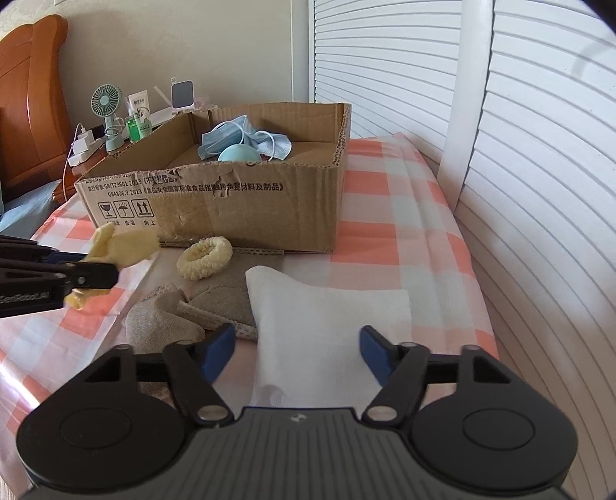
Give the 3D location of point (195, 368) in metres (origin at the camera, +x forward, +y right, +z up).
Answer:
(0.081, -0.032, -0.033)

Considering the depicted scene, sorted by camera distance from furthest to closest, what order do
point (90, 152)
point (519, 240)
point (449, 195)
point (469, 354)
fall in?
point (90, 152)
point (449, 195)
point (519, 240)
point (469, 354)

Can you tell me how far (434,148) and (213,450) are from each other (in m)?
0.471

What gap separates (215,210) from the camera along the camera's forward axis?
0.210 meters

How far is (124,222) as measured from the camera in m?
0.234

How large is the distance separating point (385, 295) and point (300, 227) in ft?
0.257

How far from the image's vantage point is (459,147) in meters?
0.294

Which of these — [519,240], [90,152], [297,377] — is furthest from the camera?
[90,152]

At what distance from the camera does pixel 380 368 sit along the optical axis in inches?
4.27

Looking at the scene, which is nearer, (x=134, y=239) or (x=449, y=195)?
(x=134, y=239)

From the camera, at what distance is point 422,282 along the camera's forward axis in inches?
8.01

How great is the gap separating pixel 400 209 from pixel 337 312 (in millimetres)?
157

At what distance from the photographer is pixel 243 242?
0.227m

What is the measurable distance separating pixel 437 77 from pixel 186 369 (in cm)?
46.4

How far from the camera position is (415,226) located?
0.256 metres

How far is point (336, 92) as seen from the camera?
706 mm

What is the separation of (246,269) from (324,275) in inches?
2.31

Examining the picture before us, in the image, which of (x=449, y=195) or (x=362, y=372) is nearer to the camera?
(x=362, y=372)

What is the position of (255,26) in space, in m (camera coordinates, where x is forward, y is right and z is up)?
(0.715, -0.148, 0.801)

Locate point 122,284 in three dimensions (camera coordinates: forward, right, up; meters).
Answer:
(0.216, -0.154, -0.019)

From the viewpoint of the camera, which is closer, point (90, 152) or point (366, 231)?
point (366, 231)

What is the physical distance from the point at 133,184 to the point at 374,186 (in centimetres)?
24.8

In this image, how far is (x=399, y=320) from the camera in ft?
0.559
